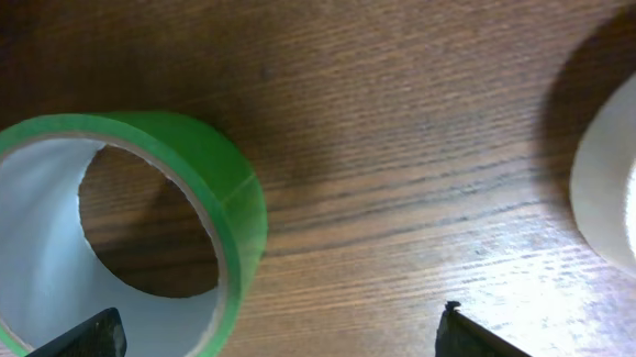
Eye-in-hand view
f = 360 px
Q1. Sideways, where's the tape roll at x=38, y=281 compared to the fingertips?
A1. Left by 8.7 cm.

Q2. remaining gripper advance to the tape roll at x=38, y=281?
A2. 3.0 cm.

